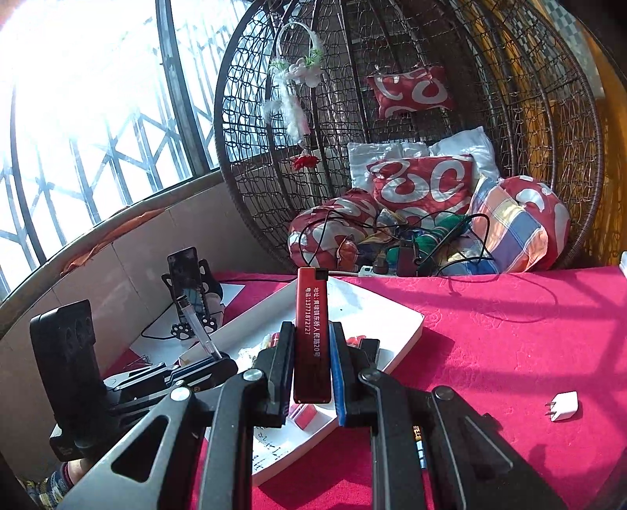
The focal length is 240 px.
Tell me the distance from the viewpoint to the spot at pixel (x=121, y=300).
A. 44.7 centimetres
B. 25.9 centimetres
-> A
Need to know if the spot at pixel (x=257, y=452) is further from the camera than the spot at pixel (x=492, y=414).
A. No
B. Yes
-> B
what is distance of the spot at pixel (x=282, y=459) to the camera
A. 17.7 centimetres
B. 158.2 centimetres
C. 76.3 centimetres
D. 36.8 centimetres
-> A
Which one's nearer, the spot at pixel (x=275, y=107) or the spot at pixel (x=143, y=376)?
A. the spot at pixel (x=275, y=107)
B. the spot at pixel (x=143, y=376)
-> B
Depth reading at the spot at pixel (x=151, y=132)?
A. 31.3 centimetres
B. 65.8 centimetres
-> B
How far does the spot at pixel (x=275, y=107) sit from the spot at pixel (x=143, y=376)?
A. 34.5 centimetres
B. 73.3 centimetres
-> B
